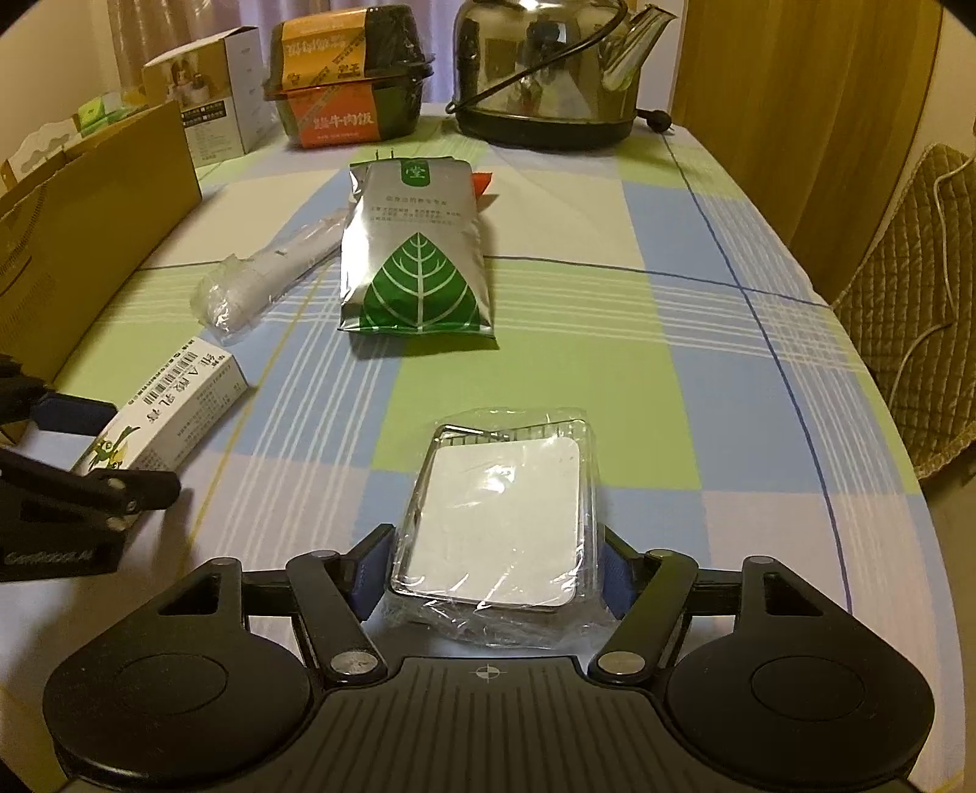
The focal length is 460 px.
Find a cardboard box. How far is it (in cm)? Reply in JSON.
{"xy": [137, 194], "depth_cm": 28.1}
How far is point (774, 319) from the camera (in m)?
0.263
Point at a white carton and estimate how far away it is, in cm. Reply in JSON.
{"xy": [154, 433], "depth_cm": 17.0}
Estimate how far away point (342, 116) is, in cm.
41.4
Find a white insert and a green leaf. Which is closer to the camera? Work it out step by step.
White insert: at (496, 529), depth ≈ 12.4 cm
Green leaf: at (418, 293), depth ≈ 23.3 cm
Comparison: 12.4 < 23.3
Closer to the camera: white insert
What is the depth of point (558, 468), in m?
0.132
